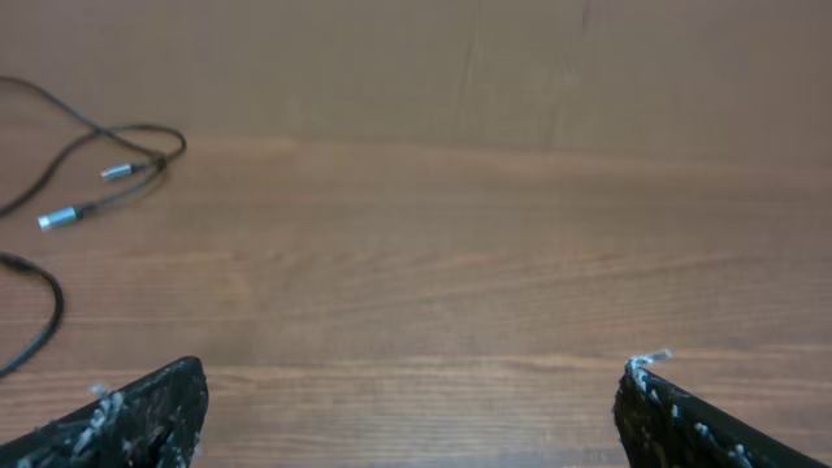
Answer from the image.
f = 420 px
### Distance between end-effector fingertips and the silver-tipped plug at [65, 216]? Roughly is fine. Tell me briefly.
432 mm in a straight line.

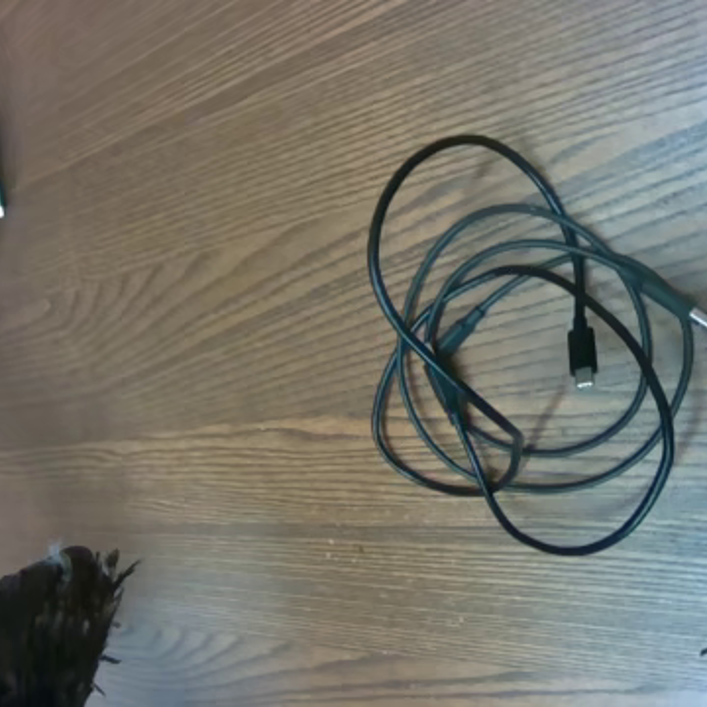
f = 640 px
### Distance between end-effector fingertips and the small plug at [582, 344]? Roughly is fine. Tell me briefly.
226 mm in a straight line.

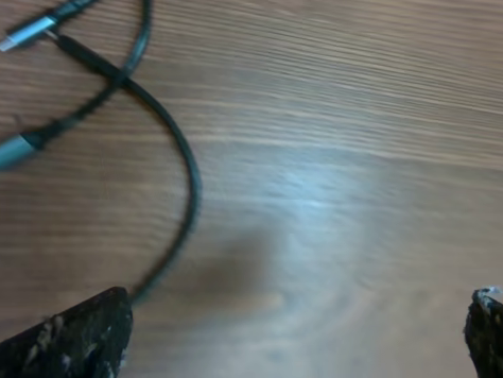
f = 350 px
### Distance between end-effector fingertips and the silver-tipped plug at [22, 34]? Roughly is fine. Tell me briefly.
192 mm in a straight line.

